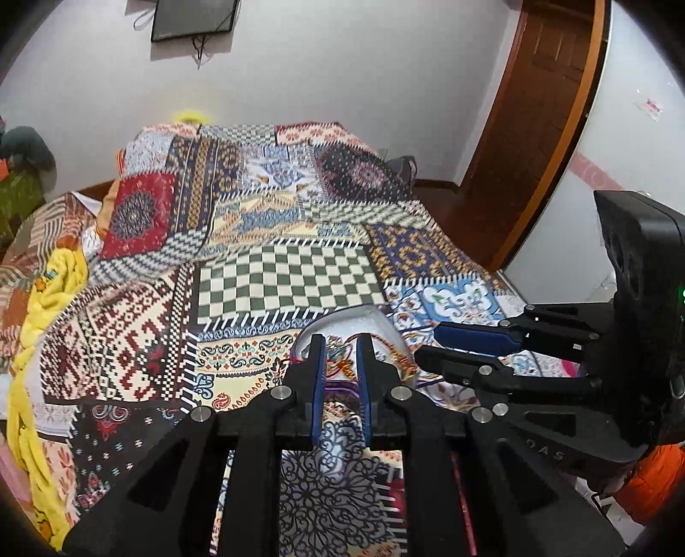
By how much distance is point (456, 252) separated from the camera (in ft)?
1.356

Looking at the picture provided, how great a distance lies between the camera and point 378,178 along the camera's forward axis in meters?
0.690

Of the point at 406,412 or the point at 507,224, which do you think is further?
the point at 507,224

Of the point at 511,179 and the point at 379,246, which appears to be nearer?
the point at 379,246

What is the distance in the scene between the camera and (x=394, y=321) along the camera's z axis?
0.282 meters

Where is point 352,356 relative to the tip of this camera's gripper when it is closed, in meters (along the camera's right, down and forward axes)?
(0.007, 0.030, 0.074)

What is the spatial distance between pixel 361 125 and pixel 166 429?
67.76 inches

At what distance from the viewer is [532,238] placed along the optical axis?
1032 mm

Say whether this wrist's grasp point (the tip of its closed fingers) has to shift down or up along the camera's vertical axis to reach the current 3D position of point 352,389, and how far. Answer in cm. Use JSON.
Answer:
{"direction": "down", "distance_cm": 5.0}

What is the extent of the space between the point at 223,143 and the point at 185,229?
0.985ft

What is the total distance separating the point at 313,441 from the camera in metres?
0.065

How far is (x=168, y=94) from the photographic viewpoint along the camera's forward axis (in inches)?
33.58

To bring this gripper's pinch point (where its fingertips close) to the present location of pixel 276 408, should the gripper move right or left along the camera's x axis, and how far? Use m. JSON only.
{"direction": "left", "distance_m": 0.020}

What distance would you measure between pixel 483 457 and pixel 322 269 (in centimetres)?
27.4

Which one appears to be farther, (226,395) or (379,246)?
(379,246)

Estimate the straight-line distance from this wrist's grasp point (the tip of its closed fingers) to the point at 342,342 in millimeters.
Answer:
84

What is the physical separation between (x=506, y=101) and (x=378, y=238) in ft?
6.647

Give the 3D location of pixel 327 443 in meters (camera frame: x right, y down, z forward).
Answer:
(-0.012, 0.126, 0.169)

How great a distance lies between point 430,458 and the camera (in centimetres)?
5.1

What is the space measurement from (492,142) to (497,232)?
0.730m

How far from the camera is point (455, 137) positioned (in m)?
1.786

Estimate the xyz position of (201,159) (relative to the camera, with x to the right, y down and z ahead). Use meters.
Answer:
(-0.333, -0.271, 0.505)

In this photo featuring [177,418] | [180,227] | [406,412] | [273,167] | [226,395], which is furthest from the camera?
[273,167]

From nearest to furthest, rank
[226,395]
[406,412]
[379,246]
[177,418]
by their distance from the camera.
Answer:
[406,412], [177,418], [226,395], [379,246]

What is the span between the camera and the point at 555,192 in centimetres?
86.4

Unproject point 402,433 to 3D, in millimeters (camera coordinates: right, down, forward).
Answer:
(17, 45, 65)

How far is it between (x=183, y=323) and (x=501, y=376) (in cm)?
26.6
